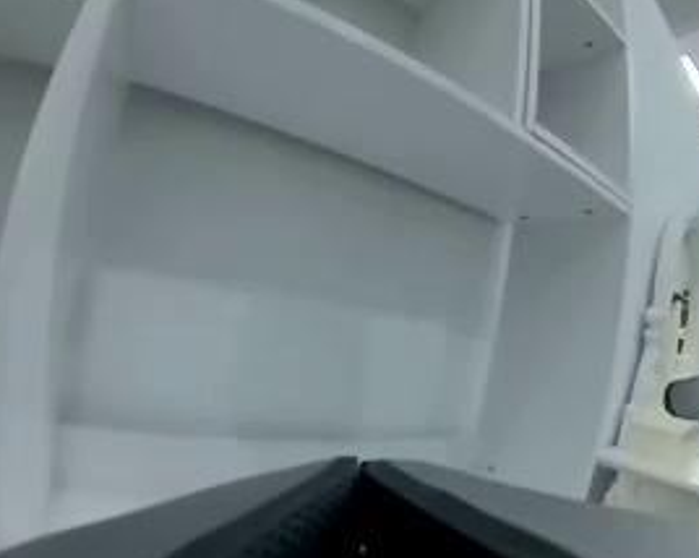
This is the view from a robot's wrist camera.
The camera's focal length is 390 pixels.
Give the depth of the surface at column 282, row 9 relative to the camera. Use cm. 26.9 cm.
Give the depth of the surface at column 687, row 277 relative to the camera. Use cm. 133.7 cm.
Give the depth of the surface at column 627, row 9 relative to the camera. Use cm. 55.4 cm.
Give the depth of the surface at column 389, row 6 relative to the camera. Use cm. 58.8 cm.
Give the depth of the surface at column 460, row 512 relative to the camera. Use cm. 7.2 cm.
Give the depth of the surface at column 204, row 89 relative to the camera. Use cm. 42.8 cm.
